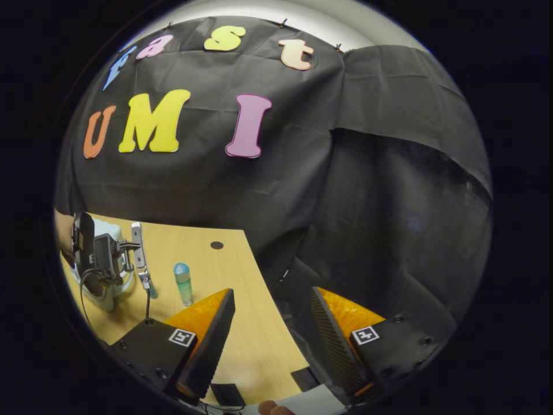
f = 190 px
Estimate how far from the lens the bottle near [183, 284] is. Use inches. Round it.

approx. 13 in

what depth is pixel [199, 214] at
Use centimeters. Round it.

approx. 81 cm

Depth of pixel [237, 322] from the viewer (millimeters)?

approx. 358 mm

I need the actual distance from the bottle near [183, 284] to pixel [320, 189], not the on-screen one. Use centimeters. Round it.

approx. 88 cm

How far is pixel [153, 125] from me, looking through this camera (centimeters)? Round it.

approx. 58 cm

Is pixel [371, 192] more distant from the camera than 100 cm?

no

